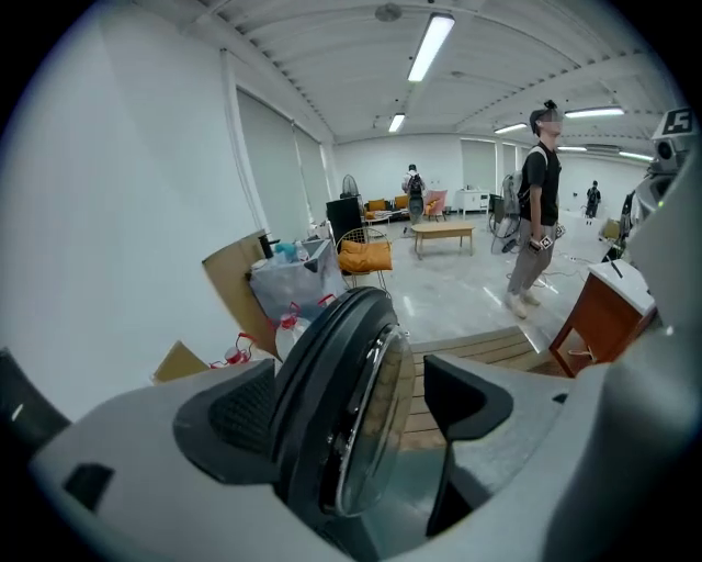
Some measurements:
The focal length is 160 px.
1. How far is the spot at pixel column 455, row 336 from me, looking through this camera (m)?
I'd say 1.197 m.
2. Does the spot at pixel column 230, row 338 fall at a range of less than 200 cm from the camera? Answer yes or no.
Yes.
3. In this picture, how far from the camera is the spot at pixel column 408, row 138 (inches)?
161.1 in, roughly.
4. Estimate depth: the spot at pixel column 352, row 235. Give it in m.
Around 2.109 m.
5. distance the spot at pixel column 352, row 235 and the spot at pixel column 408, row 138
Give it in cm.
Approximately 457.9 cm.
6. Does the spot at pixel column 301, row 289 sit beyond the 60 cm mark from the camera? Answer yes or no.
Yes.
